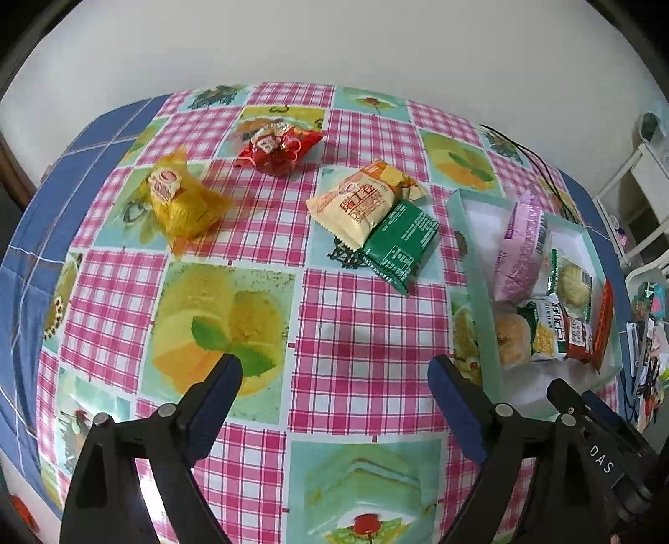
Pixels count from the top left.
1. Measure how far the spot at pixel (x=528, y=173) and the spot at pixel (x=348, y=288) are from each other. Report lengths in mm.
402 millimeters.
2. Check whether the spot at pixel (x=273, y=289) lies at a greater depth than the spot at pixel (x=270, y=447).
Yes.
3. For this image, determine the depth of the spot at pixel (x=494, y=287). Report lengths in mm.
180 millimeters.
4. Estimate the camera's range to the spot at pixel (x=528, y=173). Report lengths in mm.
320 millimeters.
